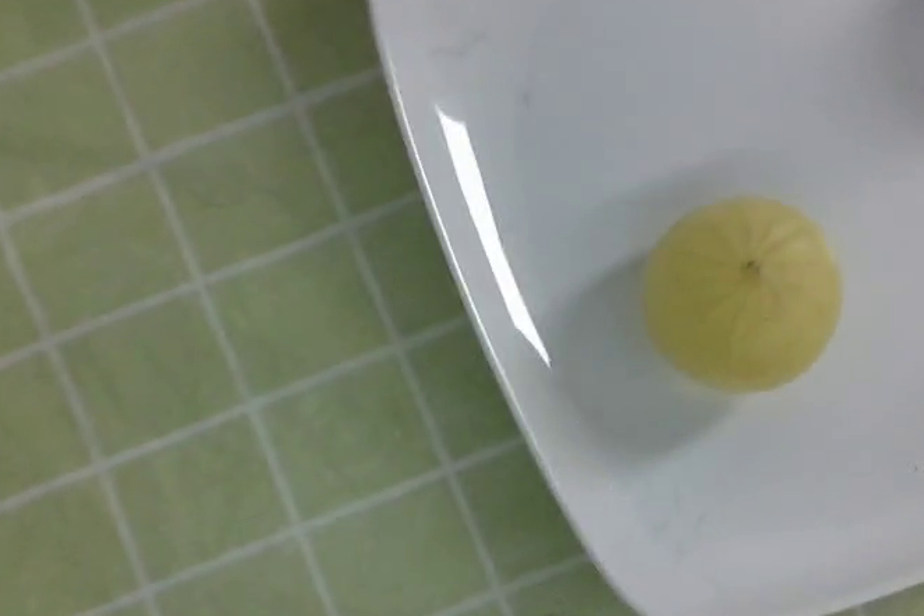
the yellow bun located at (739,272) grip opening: 5 cm
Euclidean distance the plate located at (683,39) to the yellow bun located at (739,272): 11 cm
